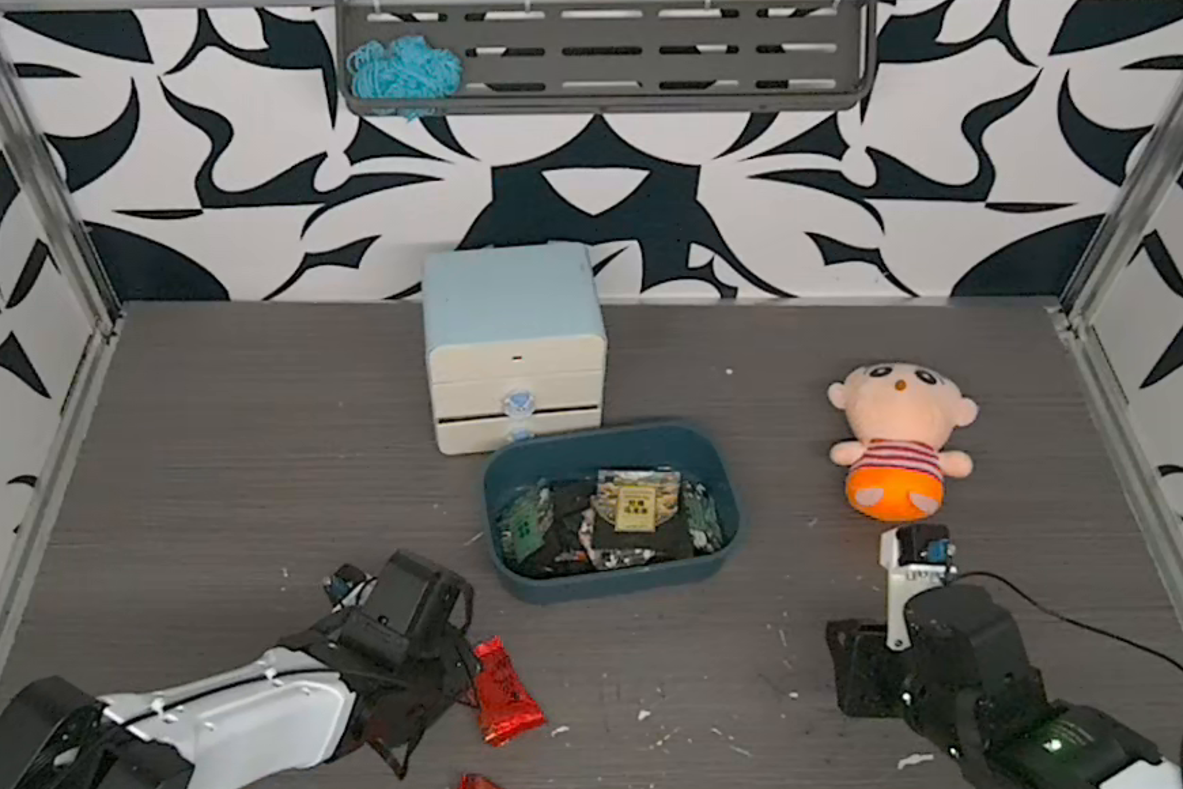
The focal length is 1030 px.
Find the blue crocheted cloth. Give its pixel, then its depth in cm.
(408, 72), 92.5 cm
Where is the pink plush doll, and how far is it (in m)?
(899, 460), 1.014 m
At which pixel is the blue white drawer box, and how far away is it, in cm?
(518, 340), 98.4 cm
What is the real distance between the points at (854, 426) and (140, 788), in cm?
80.0
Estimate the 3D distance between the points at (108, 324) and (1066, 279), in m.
1.158
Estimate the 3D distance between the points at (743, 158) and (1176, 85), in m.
0.435
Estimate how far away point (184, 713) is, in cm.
52.8
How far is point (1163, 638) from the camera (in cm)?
97.4
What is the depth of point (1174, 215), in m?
1.106
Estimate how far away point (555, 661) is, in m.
0.943
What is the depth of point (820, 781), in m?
0.878
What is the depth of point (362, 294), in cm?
124.7
